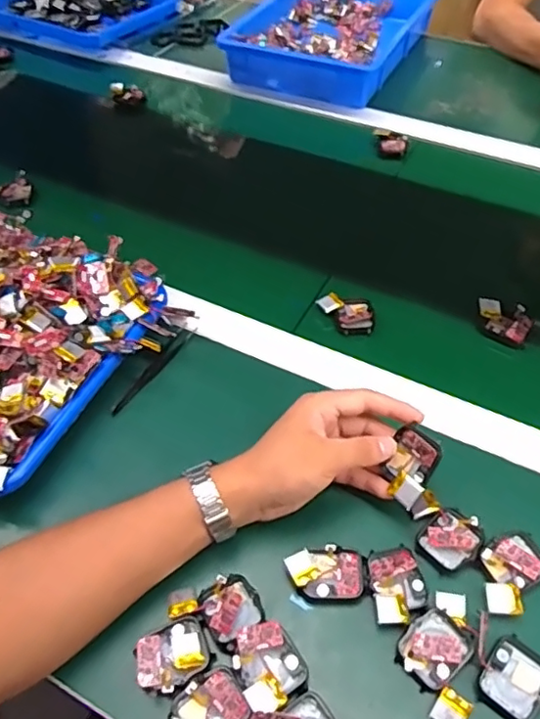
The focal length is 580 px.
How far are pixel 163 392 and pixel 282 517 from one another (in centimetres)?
16.2

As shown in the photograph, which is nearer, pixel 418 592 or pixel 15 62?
pixel 418 592

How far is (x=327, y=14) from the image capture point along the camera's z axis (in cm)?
100.3

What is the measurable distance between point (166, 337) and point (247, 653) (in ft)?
0.911

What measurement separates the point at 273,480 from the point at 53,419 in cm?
19.1

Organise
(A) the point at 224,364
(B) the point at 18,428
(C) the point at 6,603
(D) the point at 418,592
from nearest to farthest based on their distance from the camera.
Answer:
(C) the point at 6,603 → (D) the point at 418,592 → (B) the point at 18,428 → (A) the point at 224,364

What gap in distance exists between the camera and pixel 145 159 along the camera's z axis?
1.884 m

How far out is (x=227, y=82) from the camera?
2.903 ft

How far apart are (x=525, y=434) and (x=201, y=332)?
301 mm

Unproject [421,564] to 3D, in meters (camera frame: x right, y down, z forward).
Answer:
(0.108, 0.147, 0.417)

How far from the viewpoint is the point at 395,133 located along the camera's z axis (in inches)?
29.94

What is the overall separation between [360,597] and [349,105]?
65.4 centimetres

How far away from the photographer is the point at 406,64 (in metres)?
0.982

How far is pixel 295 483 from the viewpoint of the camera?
1.296 feet

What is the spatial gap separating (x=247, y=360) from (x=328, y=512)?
0.578 feet

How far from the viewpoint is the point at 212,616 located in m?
0.390

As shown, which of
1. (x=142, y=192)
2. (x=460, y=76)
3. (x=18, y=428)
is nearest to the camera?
(x=18, y=428)

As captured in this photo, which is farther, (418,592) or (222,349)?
(222,349)

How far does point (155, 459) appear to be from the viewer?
497mm

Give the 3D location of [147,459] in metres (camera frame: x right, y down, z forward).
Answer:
(-0.104, 0.085, 0.494)

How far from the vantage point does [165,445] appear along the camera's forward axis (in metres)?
0.504

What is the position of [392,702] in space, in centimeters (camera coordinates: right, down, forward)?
(7.8, 21.8, 36.8)
